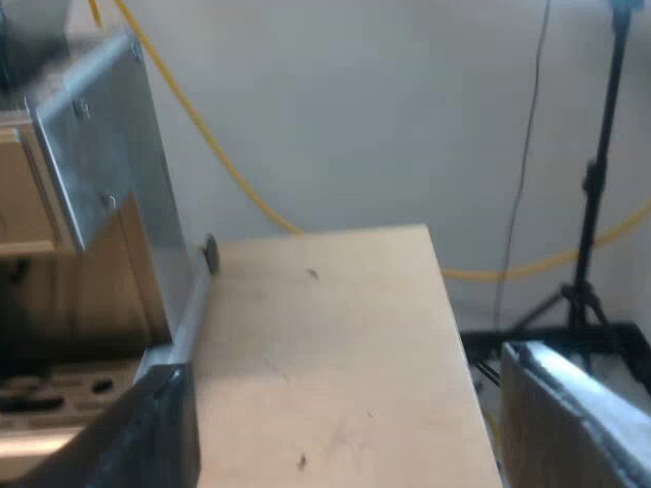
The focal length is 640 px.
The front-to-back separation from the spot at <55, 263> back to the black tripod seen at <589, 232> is 59.6 cm.
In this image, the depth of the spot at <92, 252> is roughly 56.7 cm.
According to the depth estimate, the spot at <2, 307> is 59.0 cm from the camera.
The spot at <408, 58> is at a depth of 114.3 cm.
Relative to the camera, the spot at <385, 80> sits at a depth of 116.3 cm.
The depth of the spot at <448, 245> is 134.0 cm.
